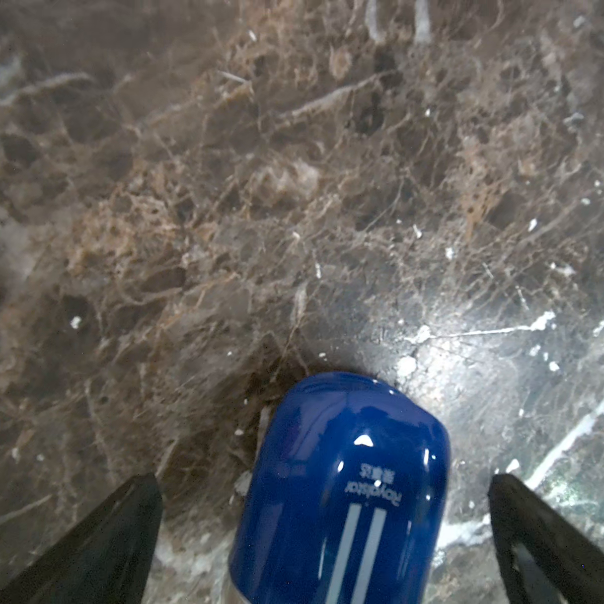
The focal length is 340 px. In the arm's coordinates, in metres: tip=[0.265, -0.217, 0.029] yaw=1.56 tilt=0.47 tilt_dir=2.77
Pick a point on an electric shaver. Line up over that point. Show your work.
Electric shaver: pixel (344, 492)
Where the gripper would land: (321, 492)
Gap right in the picture ~ 0.004 m
Gap up in the picture ~ 0.005 m
Picture right, in the arm's axes = (cos(yaw), sin(yaw)) = (cos(1.56), sin(1.56)) = (0.011, 1.000)
Picture up, in the arm's axes = (-sin(yaw), cos(yaw)) = (-1.000, 0.011)
Move = gap right * picture right + gap up * picture up = 0.004 * (0.011, 1.000) + 0.005 * (-1.000, 0.011) = (-0.005, 0.004) m
Goal = tip + move = (0.265, -0.217) + (-0.005, 0.004) = (0.260, -0.213) m
Distance to move = sqrt((-0.005)**2 + 0.004**2) = 0.006 m
Lined up before moving (within 0.02 m)? 0.006 < 0.02, so yes
